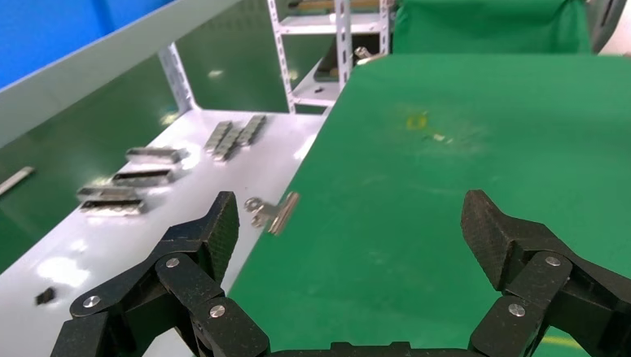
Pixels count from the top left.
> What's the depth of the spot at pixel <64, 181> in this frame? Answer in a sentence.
The depth is 225.2 centimeters.
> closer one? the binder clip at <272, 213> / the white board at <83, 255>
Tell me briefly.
Looks like the binder clip.
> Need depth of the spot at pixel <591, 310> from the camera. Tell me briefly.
Maybe 9.5 centimeters.
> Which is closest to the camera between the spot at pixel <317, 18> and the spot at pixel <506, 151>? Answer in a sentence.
The spot at pixel <506, 151> is nearer the lens.
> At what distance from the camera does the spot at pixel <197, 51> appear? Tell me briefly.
Maybe 329.5 centimeters.
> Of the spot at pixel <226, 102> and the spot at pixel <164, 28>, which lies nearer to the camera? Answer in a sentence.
Pretty sure it's the spot at pixel <164, 28>.
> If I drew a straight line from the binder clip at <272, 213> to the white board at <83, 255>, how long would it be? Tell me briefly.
Looks like 41.5 centimeters.
